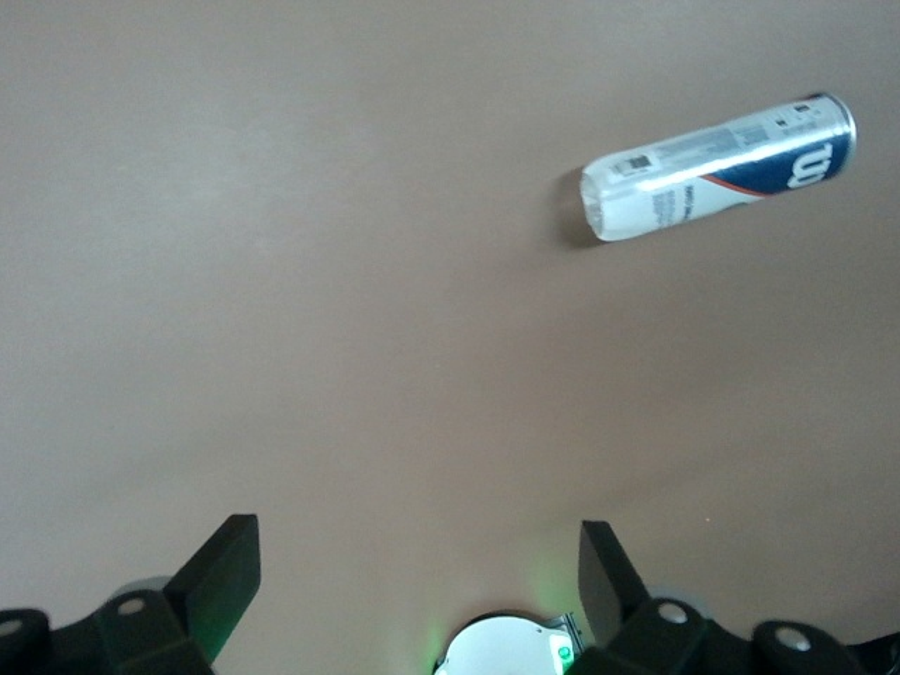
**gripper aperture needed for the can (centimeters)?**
6.8

